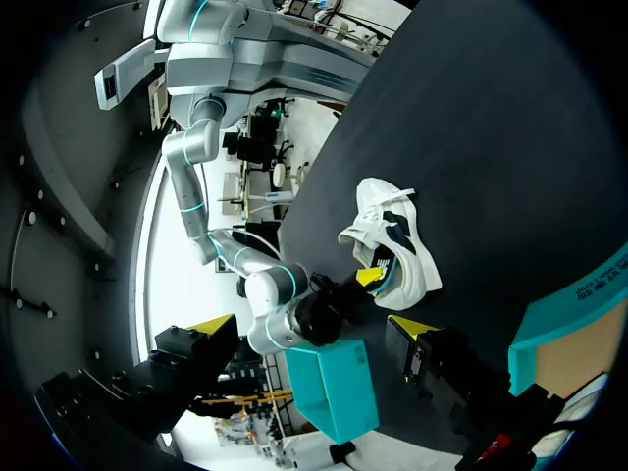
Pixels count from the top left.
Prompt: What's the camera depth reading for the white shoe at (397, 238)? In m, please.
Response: 0.33

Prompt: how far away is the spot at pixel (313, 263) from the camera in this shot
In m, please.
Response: 0.81

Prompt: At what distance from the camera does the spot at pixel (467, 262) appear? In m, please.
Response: 0.26

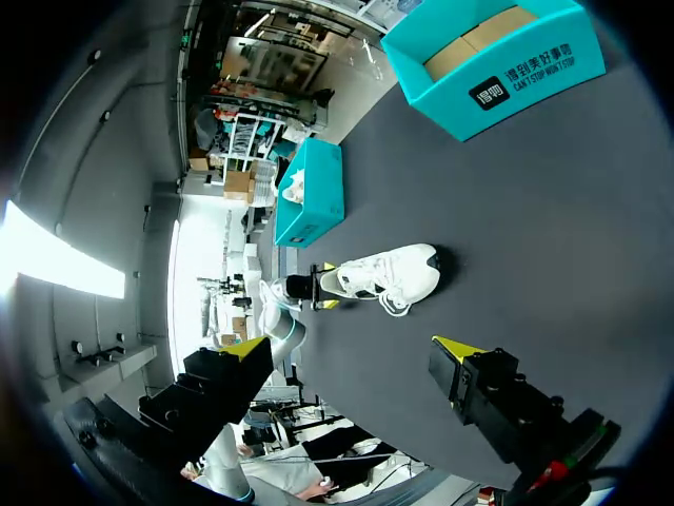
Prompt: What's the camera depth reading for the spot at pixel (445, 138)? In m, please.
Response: 0.36

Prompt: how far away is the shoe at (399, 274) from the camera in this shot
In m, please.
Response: 0.38

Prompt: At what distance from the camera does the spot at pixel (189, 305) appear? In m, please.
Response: 3.75

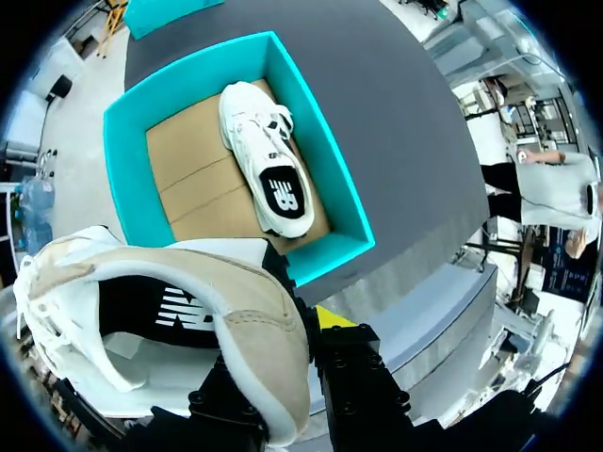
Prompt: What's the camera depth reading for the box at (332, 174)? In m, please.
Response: 0.27

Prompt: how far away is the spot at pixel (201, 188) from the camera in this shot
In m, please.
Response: 0.32

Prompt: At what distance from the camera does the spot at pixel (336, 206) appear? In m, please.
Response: 0.31

